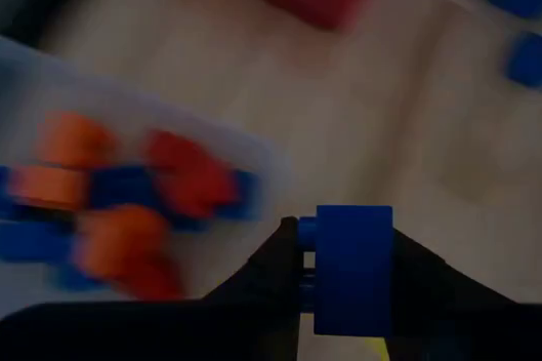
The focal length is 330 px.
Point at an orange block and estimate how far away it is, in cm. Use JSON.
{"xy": [46, 187], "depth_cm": 18.9}
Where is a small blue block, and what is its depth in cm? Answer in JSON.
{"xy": [534, 69], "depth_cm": 25.7}
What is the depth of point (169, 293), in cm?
19.0
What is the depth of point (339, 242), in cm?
8.5
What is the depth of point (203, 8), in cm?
25.2
